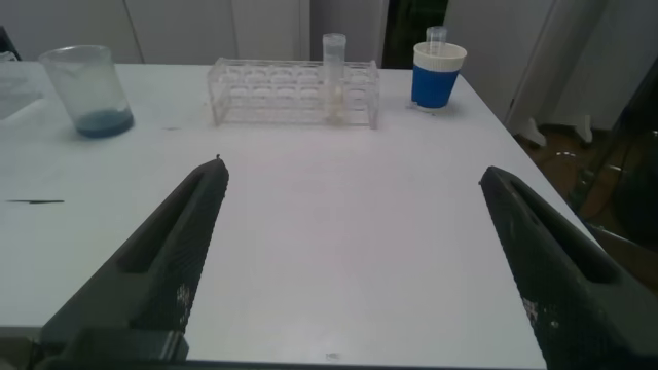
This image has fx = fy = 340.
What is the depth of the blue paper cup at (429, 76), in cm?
50.2
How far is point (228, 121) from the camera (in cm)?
49.9
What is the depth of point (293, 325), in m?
0.26
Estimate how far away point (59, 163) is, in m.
0.41
